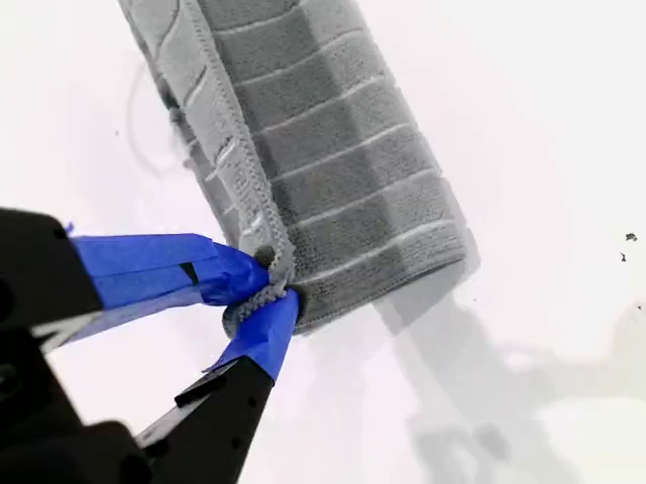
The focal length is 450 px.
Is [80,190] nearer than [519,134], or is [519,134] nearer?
[519,134]

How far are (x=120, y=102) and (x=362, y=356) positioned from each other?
25.3 centimetres

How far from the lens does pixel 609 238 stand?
0.185 m

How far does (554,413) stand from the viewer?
20.5 cm

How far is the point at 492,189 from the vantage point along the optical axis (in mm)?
204

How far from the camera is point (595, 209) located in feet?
0.610

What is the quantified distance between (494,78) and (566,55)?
0.092ft

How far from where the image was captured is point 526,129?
0.633 feet

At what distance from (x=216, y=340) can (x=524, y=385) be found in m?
0.184

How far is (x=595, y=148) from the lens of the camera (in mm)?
181

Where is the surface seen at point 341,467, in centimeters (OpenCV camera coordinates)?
(0.8, 12.3, 25.0)

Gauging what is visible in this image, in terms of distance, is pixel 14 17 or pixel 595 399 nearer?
pixel 595 399

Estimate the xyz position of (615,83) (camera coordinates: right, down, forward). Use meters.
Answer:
(0.109, -0.060, 0.173)

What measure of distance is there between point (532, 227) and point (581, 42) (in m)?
0.075

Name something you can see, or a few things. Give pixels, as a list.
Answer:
- towel (343,171)

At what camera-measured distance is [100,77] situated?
344 millimetres

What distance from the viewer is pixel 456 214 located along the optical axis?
21.5 cm

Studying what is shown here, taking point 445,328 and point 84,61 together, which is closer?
point 445,328
